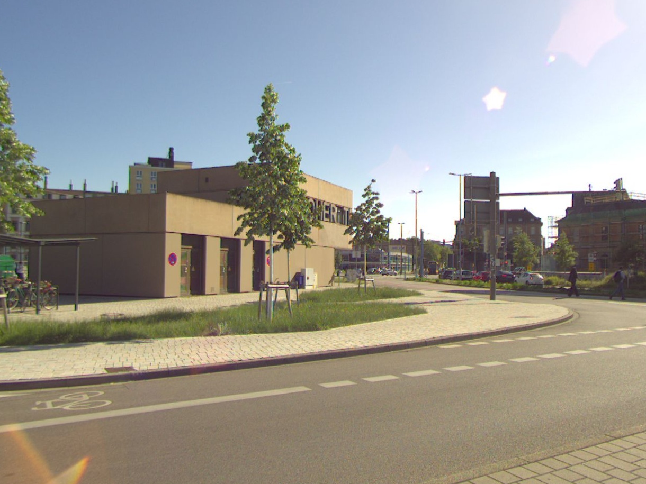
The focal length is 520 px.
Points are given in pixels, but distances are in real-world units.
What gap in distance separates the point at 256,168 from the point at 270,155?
2.22 ft

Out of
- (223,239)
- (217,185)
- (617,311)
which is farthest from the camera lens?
(217,185)

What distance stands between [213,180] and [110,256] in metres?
10.3

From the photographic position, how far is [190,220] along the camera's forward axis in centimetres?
2494

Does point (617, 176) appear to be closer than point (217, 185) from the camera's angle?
Yes

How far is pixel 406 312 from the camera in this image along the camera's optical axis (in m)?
16.3

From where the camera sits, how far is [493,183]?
87.5 feet

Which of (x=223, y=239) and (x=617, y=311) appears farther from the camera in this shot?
(x=223, y=239)

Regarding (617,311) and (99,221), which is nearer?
(617,311)

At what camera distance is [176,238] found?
78.9 feet

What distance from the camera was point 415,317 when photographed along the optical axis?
14031mm

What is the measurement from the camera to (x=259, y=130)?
1391cm

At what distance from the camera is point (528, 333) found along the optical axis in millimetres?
10996

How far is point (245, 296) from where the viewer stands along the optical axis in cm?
2366

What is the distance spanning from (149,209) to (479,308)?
1495 cm

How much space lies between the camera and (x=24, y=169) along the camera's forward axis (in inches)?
459

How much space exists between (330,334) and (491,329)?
3856 mm

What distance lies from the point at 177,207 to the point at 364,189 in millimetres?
9180

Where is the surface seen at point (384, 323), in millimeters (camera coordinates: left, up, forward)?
(-1485, -1877, 12455)

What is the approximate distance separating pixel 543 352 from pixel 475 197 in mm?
18789

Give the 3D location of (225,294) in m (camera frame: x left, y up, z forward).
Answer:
(4.50, -2.33, 24.18)

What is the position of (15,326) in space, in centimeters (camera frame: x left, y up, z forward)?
(662, -175, 1130)

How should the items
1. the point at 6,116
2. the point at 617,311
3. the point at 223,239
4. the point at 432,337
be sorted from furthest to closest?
the point at 223,239 > the point at 617,311 > the point at 6,116 > the point at 432,337
